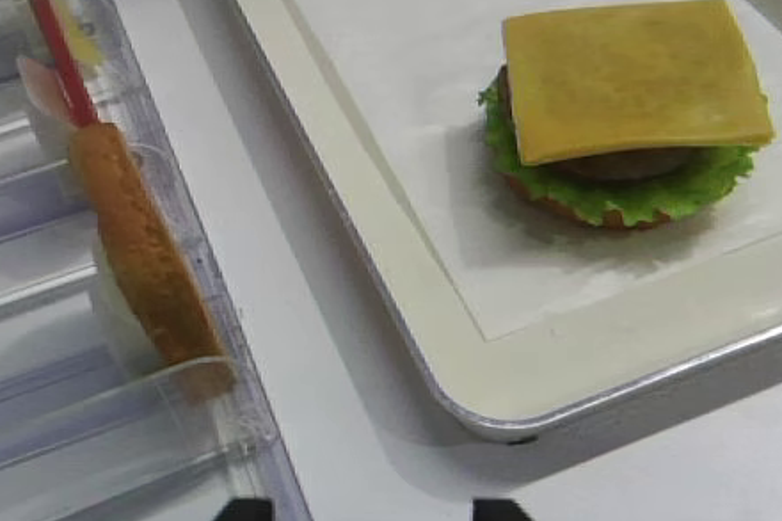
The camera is 28.0 cm above the work surface.
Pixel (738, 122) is 4.9 cm above the work surface.
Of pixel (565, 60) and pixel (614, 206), pixel (565, 60) is higher.
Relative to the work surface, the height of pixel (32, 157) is 0.0 cm.
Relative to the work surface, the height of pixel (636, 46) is 5.1 cm.
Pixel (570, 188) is 2.5 cm above the work surface.
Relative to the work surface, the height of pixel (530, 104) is 4.9 cm.
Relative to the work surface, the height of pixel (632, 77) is 5.0 cm.
